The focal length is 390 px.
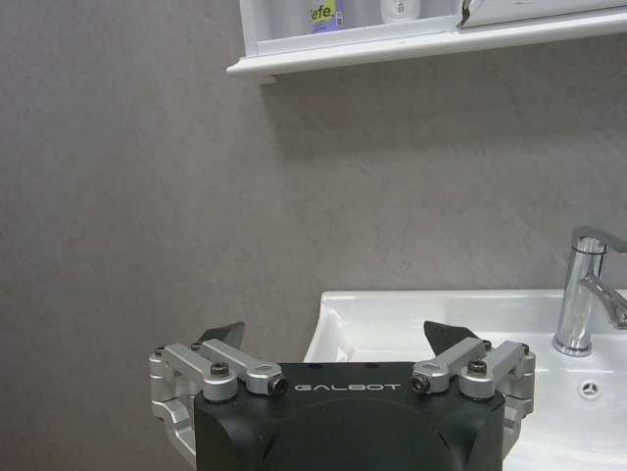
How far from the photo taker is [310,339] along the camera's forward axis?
29.12 inches

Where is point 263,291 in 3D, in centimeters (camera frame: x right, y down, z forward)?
(-10.0, 9.8, 72.7)

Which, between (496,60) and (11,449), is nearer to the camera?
(496,60)

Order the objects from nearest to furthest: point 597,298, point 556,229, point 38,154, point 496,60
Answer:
point 597,298 < point 496,60 < point 556,229 < point 38,154

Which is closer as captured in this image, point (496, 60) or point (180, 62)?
point (496, 60)

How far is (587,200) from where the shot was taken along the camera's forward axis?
0.576 meters

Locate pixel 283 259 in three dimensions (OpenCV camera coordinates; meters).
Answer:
(-0.058, 0.035, 0.700)

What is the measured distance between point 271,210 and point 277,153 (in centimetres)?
9.9

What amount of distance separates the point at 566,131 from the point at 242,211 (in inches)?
20.71

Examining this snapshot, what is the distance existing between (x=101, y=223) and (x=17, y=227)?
0.200 meters

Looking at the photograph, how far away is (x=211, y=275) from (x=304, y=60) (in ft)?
1.423

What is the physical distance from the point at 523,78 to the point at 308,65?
0.313m

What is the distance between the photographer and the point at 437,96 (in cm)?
57.2

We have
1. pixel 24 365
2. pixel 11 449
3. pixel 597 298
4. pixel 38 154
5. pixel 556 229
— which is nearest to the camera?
pixel 597 298

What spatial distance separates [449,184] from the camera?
60.7cm

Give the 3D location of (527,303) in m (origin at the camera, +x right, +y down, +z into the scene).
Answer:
(0.344, 0.103, 0.617)

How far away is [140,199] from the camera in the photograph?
716mm

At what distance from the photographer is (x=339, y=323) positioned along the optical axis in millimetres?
659

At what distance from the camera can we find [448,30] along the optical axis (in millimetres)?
453

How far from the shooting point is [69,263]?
78.7cm

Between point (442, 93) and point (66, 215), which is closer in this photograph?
point (442, 93)

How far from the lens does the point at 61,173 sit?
0.727m

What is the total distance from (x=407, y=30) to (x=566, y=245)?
0.413 metres
